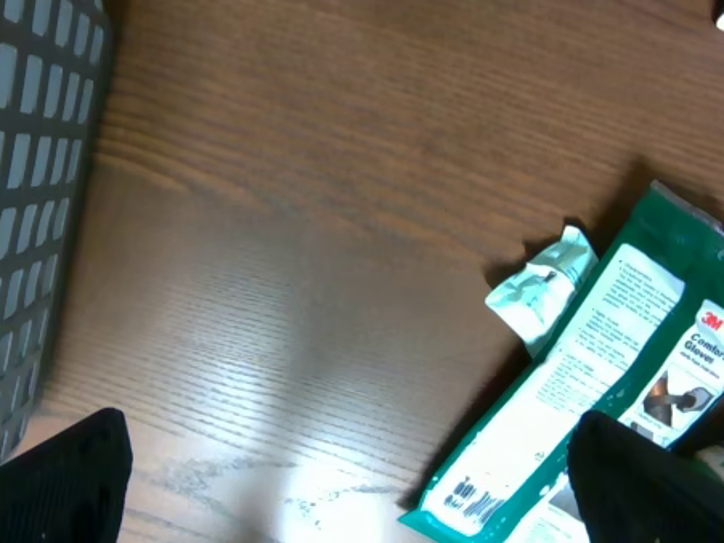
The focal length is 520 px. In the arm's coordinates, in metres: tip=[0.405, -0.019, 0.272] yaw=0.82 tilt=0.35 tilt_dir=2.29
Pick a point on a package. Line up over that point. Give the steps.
Package: pixel (528, 301)
Going straight down, the gripper lands at: (327, 257)
Error right in the image ≈ 0.138 m
Error up in the image ≈ -0.026 m
Image right, in the arm's axes = (cos(yaw), sin(yaw)) = (cos(0.82), sin(0.82)) = (0.682, 0.731)
Image up, in the arm's axes = (-sin(yaw), cos(yaw)) = (-0.731, 0.682)
Move = error right × image right + error up × image up = 0.138 × (0.682, 0.731) + (-0.026) × (-0.731, 0.682) = (0.113, 0.083) m
Target = tip + move = (0.405, -0.019) + (0.113, 0.083) = (0.518, 0.064) m
Distance to move = √(0.113² + 0.083²) = 0.140 m
Lined up before the move (within 0.02 m)? 0.140 ≥ 0.02, so no
